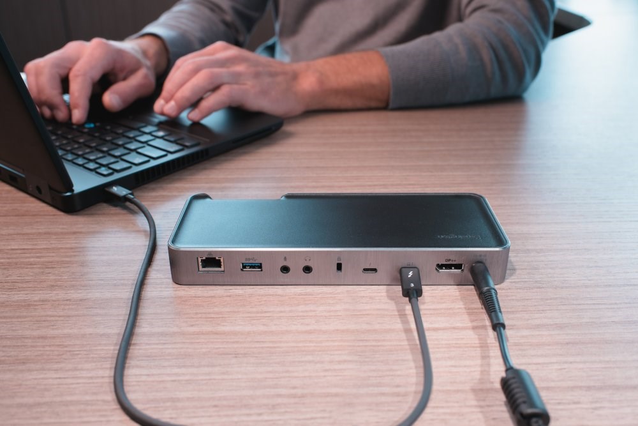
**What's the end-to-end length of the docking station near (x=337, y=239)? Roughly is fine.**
24 centimeters.

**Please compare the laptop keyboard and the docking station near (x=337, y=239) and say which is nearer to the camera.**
The docking station.

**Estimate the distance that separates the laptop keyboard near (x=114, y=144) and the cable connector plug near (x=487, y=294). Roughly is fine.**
40 centimeters.

